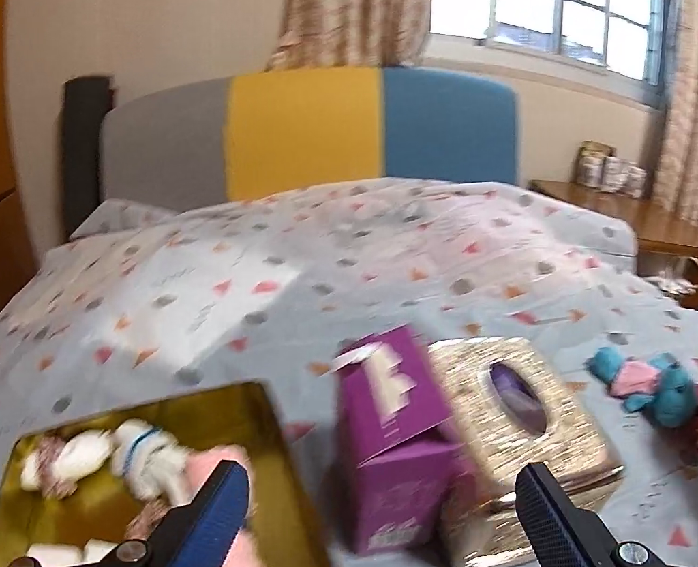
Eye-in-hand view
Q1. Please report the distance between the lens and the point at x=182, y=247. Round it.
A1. Estimated at 0.68 meters.

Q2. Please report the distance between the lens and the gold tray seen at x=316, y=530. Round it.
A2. Estimated at 0.25 meters.

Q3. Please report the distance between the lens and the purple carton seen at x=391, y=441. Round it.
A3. Estimated at 0.21 meters.

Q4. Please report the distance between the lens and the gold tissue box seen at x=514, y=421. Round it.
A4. Estimated at 0.26 meters.

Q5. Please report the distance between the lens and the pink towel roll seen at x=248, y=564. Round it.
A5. Estimated at 0.22 meters.

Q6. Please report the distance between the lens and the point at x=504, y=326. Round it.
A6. Estimated at 0.55 meters.

